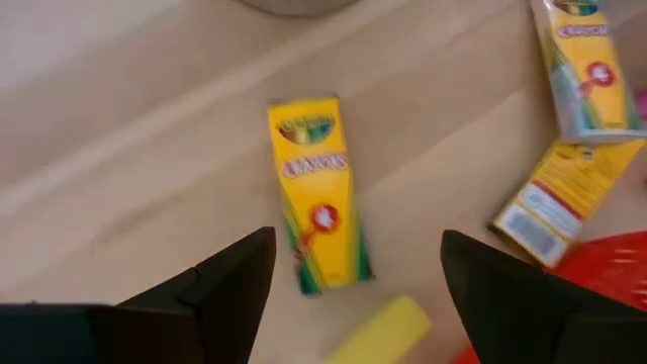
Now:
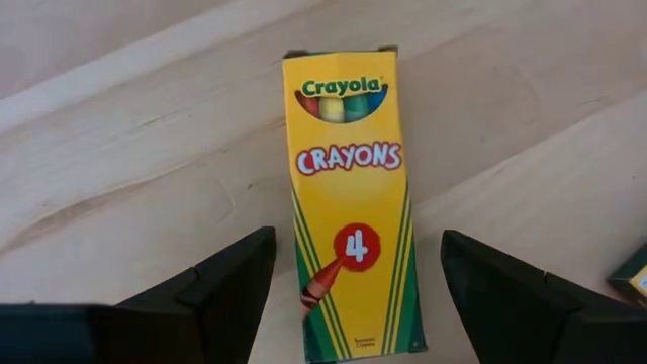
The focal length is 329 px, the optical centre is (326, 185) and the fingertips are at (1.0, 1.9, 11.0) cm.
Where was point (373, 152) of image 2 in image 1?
[330, 160]
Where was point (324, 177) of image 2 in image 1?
[301, 179]
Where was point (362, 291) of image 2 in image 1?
[331, 245]
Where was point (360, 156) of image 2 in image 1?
[322, 163]
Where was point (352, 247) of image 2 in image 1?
[323, 220]
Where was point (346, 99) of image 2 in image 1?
[310, 130]
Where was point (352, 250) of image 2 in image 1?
[323, 222]
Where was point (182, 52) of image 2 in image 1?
[195, 110]
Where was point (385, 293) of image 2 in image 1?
[346, 245]
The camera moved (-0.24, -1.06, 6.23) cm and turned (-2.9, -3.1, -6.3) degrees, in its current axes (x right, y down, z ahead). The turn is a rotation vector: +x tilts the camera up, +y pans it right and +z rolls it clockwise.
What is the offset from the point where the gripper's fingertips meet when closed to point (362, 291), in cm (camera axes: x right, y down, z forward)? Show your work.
In image 1: (331, 245)
Lens distortion: small
With the camera's turn undone = (331, 245) rotated by (2.9, 3.1, 6.3) degrees = (343, 229)
Shift in y = 229 - 291 = -62 px
Pixels from centre = 229 - 185 = 44 px
Depth = (focal length * move down - pixels from centre * move ahead) / shift = (329 * (-1.06) - 44 * 6.23) / (-62) = (-348.74 - 274.12) / (-62) = -622.86 / (-62) = 10.0 cm
Right of the camera = (x - centre x) * depth / focal length = (362 - 326) * 10.0 / 329 = 1.1 cm
Down from the camera = (y - centre y) * depth / focal length = (291 - 185) * 10.0 / 329 = 3.2 cm
Offset = (right, down, depth) - fingertips = (1.1, 3.2, 10.0) - (1.0, 1.9, 11.0) = (0.1, 1.3, -1.0) cm
Between the fingers? yes
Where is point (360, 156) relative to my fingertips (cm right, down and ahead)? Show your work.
In image 1: (322, 163)
Lens distortion: small
With the camera's turn undone = (322, 163) rotated by (2.9, 3.1, 6.3) degrees = (343, 147)
Shift in x = 343 - 360 = -17 px
Pixels from centre = 343 - 326 = 17 px
Depth = (focal length * move right - pixels from centre * move ahead) / shift = (329 * (-0.24) - 17 * 6.23) / (-17) = (-78.96 - 105.91) / (-17) = -184.87 / (-17) = 10.9 cm
Right of the camera = (x - centre x) * depth / focal length = (360 - 326) * 10.9 / 329 = 1.1 cm
Down from the camera = (y - centre y) * depth / focal length = (156 - 185) * 10.9 / 329 = -1.0 cm
Offset = (right, down, depth) - fingertips = (1.1, -1.0, 10.9) - (1.0, 1.9, 11.0) = (0.1, -2.9, -0.1) cm
Between the fingers? no
